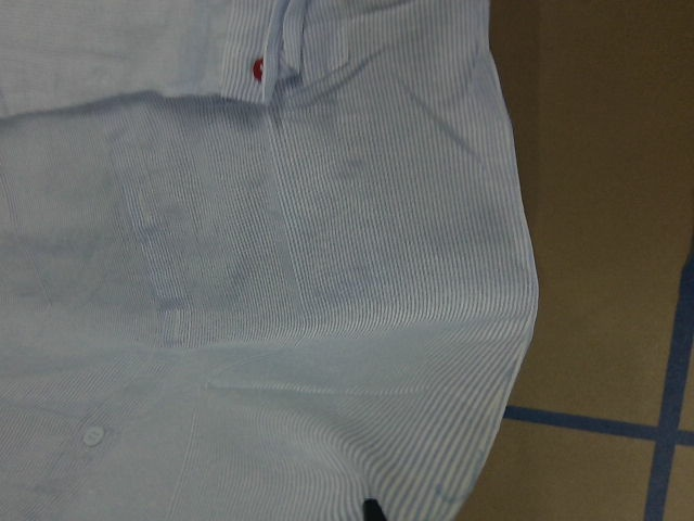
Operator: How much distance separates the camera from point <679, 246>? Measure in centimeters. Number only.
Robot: 25.0
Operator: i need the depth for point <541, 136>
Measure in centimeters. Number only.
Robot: 25.6
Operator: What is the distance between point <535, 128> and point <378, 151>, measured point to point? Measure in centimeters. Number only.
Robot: 8.2
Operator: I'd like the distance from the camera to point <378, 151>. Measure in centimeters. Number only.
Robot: 28.2
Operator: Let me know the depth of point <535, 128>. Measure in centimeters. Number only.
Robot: 25.6
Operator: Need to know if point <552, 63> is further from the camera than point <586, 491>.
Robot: No
